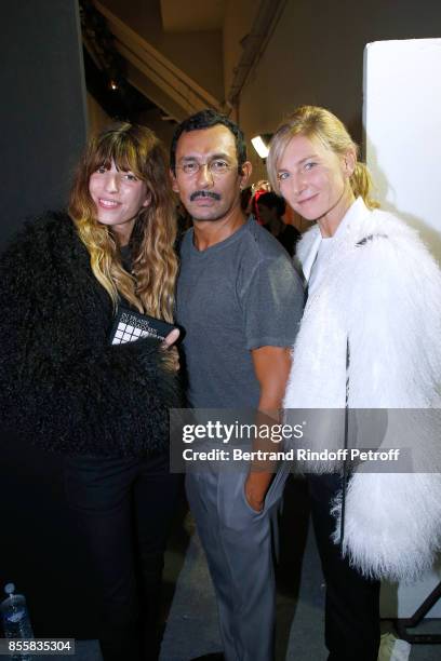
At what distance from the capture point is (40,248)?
46.9 inches

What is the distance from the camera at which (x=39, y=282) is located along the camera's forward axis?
1157 mm

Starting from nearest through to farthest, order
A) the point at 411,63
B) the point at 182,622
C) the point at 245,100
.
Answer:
the point at 411,63 → the point at 182,622 → the point at 245,100

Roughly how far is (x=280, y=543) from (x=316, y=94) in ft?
9.78

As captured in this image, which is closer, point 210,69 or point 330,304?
point 330,304

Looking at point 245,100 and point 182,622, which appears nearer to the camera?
point 182,622

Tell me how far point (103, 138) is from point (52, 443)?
881mm

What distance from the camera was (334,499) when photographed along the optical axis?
130 centimetres

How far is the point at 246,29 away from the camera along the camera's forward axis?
5695 mm

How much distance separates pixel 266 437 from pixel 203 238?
0.63m

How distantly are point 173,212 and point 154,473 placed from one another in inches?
33.7

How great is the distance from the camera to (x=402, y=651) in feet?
5.46

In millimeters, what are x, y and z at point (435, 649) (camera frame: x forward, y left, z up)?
(1693, -800, -1191)

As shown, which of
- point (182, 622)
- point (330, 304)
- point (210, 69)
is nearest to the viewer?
point (330, 304)

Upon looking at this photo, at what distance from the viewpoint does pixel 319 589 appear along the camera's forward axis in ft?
6.70

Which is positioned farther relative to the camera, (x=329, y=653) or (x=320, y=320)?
(x=329, y=653)

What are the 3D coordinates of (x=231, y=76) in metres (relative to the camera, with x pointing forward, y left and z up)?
(7.79, -0.19, 4.37)

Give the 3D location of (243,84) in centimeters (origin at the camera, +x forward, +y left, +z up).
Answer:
(729, -37, 395)

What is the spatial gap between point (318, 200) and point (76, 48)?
2.92 feet

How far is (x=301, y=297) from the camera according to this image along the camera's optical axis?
1.29 meters

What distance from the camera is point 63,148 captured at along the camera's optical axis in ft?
4.77

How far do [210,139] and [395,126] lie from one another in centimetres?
65

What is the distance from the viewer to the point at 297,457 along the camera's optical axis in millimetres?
1329
